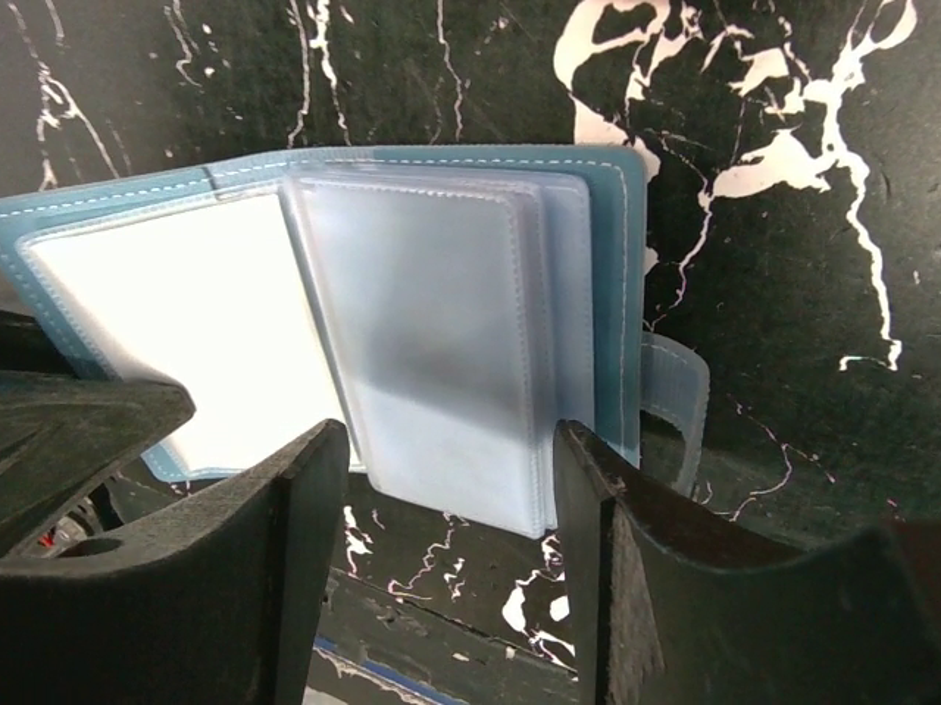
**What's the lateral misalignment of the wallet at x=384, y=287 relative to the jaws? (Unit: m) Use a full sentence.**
I need to move sideways to line up with the wallet at x=384, y=287, and the move is 0.013 meters left.

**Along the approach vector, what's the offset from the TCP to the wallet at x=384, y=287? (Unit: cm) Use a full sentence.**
Measured along the approach axis, the fingertips are short of the wallet at x=384, y=287 by 2.4 centimeters.

